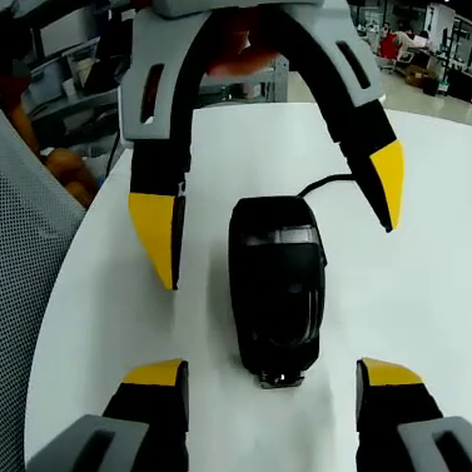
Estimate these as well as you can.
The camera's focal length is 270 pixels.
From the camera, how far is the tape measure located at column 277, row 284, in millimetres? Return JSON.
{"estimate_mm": 110}

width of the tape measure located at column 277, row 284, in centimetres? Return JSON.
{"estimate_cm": 4.3}

